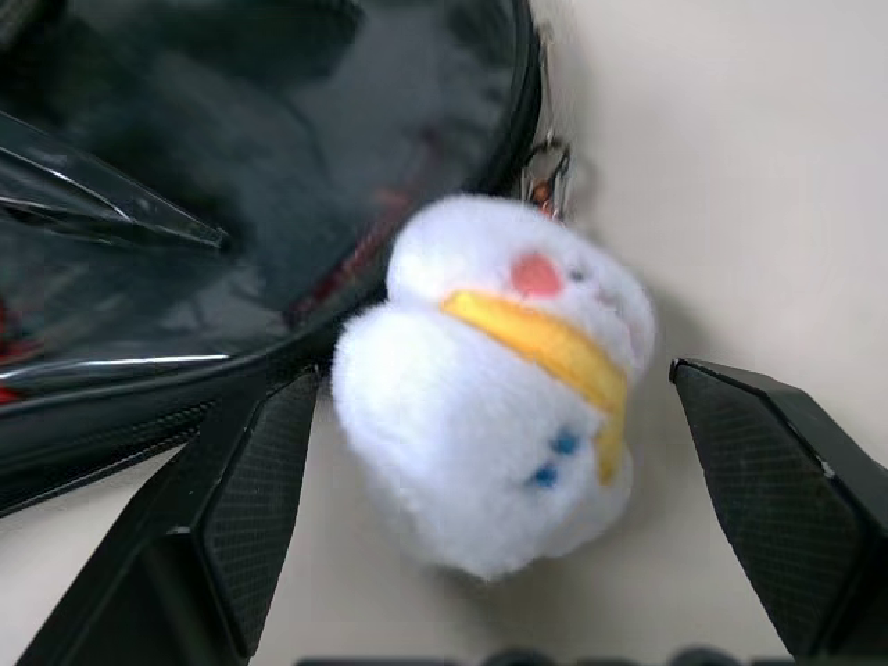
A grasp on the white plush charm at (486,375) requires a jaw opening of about 0.05 meters.
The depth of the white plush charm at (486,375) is 0.08 meters.
